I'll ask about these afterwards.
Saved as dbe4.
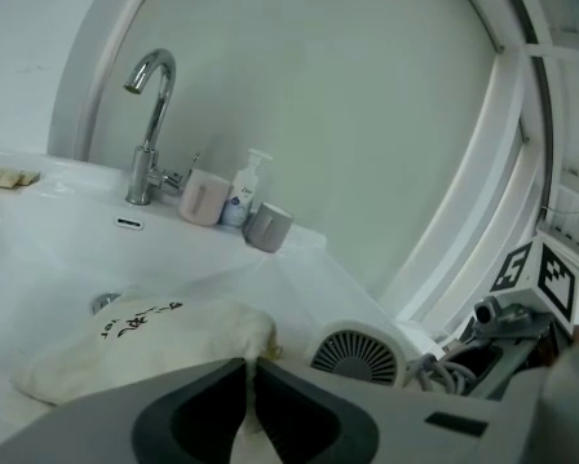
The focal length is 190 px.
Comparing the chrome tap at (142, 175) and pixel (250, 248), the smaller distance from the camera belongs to the chrome tap at (142, 175).
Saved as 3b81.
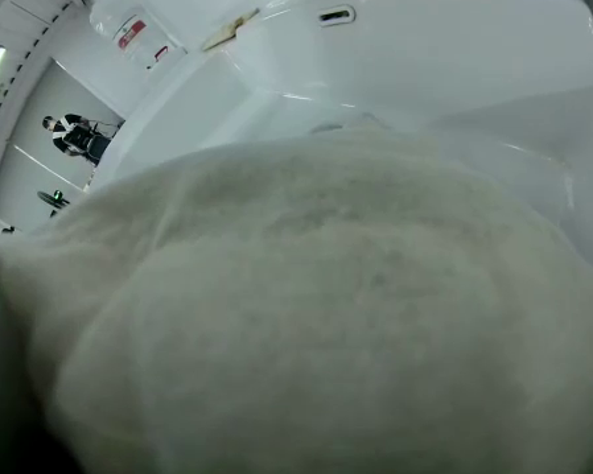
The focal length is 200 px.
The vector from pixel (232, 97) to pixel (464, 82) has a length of 16.2 inches.
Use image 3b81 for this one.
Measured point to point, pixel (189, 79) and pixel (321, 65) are 11.1 inches apart.
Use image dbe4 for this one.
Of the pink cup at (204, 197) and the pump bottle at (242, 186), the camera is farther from the pump bottle.
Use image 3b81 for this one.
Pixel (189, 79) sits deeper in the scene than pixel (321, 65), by 3.8 inches.
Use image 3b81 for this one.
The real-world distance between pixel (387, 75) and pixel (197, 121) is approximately 14.4 inches.
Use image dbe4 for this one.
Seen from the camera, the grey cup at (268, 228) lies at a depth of 16.2 inches.
